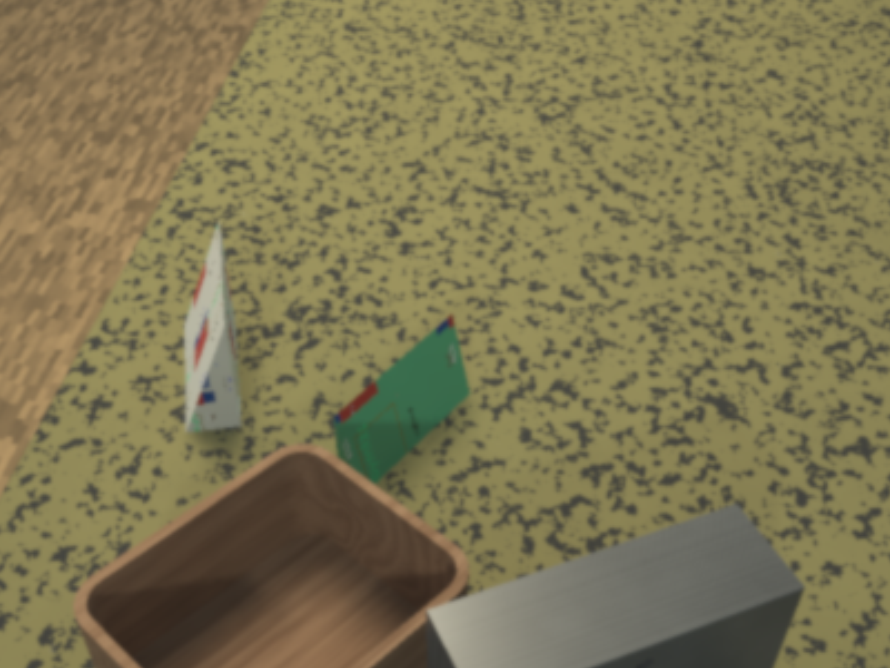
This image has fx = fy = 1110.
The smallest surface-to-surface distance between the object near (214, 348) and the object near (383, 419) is 7.9 cm.
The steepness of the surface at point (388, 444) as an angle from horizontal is 75 degrees.
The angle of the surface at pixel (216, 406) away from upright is 0 degrees.
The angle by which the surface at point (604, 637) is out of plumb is 90 degrees.
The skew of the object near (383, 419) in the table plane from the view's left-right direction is 54 degrees.
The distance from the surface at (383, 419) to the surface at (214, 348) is 10.3 cm.
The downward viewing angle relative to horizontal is 40 degrees.
